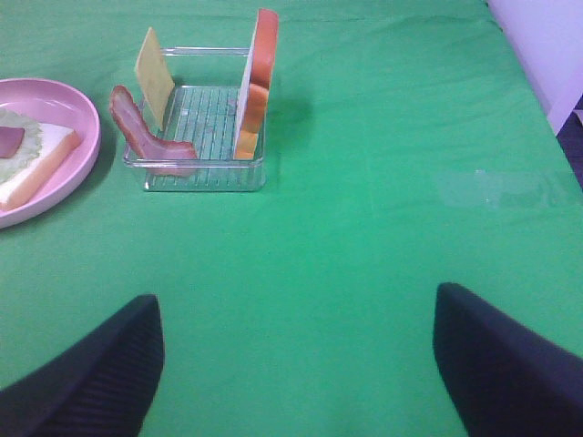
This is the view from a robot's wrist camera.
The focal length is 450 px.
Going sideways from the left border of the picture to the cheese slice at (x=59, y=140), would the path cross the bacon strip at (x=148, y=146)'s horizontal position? no
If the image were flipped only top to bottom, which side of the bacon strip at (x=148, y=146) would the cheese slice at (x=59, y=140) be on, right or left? left
